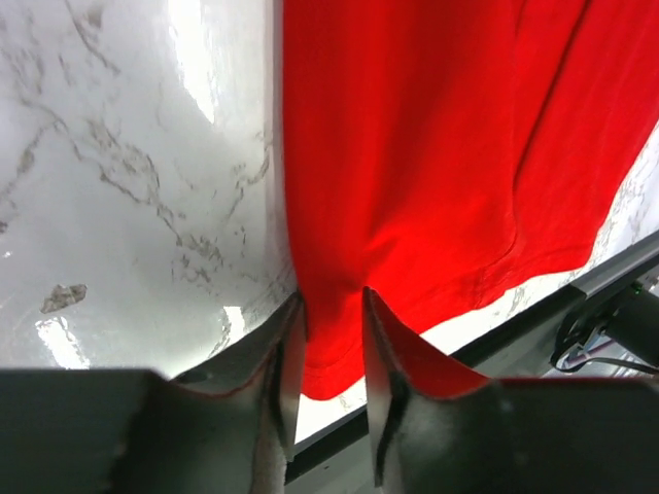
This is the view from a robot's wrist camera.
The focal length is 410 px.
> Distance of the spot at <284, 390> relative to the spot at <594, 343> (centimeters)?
About 45.8 cm
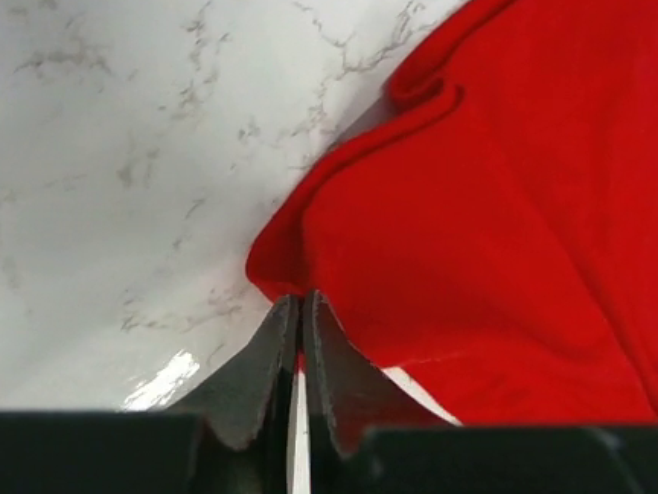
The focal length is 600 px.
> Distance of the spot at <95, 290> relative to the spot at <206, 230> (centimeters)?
About 3.2 cm
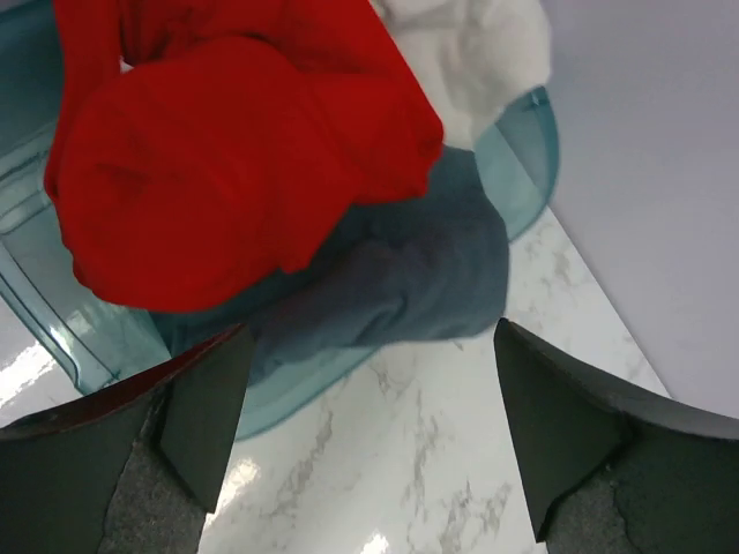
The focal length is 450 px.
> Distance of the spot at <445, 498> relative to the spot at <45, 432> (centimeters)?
About 40.1 cm
